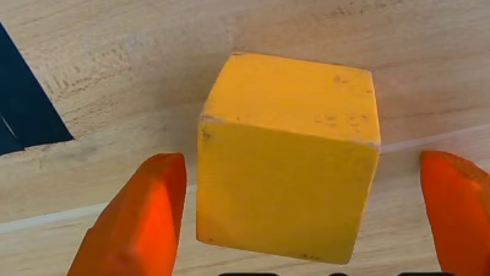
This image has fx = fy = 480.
* **the small matte yellow cube real width:** 3.9 centimetres
